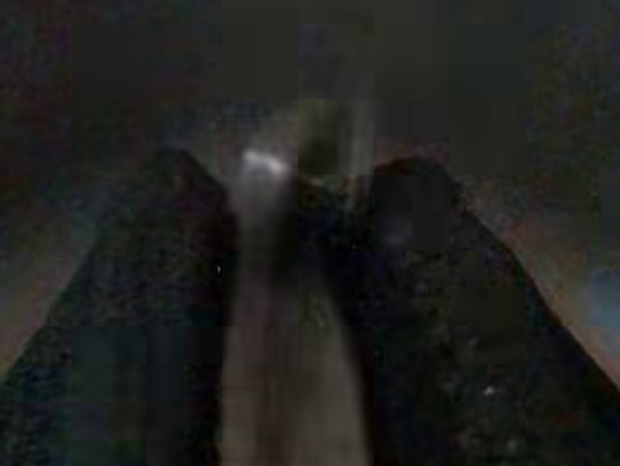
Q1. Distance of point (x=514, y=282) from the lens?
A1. 7.8 centimeters from the camera.

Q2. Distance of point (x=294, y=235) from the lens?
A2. 10.3 centimeters from the camera.

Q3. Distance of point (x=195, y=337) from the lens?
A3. 6.8 centimeters from the camera.

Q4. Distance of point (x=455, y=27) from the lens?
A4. 26.7 centimeters from the camera.

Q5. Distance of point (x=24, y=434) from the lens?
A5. 6.4 centimeters from the camera.

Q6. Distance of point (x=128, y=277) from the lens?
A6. 7.2 centimeters from the camera.

